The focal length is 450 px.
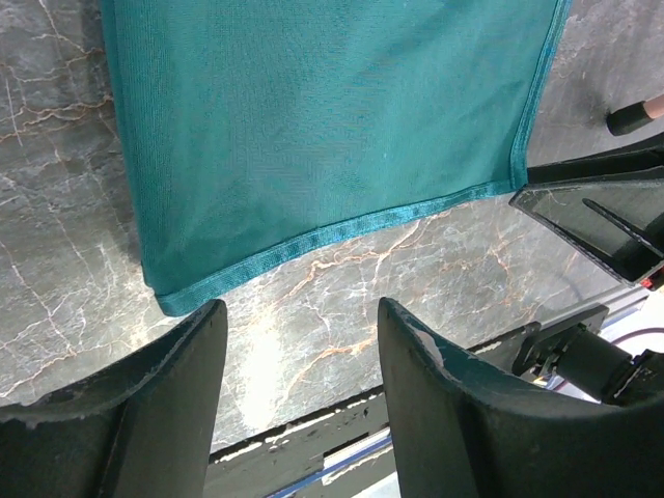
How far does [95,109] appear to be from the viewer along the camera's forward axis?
133 millimetres

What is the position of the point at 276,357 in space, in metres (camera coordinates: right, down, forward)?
(-0.030, 0.058, 0.240)

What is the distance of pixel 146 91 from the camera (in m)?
0.134

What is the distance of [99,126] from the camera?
0.136 metres

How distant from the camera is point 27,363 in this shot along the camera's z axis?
0.155 meters

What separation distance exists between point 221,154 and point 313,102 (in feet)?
0.145

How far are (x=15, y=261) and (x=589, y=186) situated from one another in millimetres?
264

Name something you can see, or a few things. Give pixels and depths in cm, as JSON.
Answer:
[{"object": "napkin", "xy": [316, 136], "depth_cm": 18.7}]

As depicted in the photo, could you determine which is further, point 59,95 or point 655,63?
point 655,63

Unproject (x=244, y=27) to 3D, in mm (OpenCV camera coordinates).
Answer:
(-30, -74, 148)

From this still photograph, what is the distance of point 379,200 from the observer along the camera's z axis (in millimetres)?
230

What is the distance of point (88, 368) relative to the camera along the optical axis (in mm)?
172

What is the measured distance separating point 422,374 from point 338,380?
20.5cm

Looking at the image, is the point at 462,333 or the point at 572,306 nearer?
the point at 462,333

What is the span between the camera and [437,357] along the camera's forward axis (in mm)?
94

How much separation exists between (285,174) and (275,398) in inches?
5.42

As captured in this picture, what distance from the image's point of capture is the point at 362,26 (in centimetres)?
17.8
